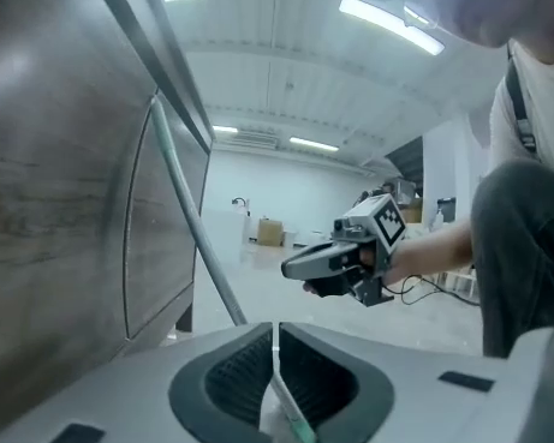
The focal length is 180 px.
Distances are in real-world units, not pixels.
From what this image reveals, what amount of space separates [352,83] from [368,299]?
3.604 metres

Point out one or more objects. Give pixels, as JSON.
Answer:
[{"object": "handle", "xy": [202, 241]}]

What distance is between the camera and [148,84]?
217 mm

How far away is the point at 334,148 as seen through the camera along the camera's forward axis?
4.392 metres

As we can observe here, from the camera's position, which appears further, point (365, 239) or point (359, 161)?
point (359, 161)

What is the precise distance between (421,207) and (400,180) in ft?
3.649

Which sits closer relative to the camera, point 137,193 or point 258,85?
point 137,193

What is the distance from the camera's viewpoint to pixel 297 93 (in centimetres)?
311.3

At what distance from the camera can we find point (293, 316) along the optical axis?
3.003 feet

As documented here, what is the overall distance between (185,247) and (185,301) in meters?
0.189

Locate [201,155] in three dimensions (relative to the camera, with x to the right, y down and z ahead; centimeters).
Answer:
(-25.0, -22.2, 56.0)

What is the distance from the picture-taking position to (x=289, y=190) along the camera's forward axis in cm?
537.4

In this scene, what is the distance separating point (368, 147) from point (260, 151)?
2948 mm

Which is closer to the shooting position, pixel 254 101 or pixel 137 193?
pixel 137 193

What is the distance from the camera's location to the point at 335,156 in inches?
208.50

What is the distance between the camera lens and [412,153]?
12.252ft

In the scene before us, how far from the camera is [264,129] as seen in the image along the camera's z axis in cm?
446.1

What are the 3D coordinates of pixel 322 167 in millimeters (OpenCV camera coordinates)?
(1426, -1700, 5500)
